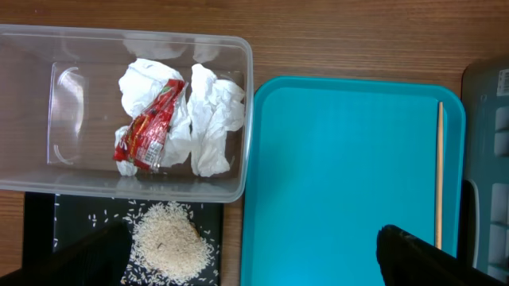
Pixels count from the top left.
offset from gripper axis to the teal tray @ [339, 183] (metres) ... right: 0.124, down: 0.146
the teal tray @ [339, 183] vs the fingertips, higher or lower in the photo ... higher
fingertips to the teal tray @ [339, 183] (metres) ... 0.311
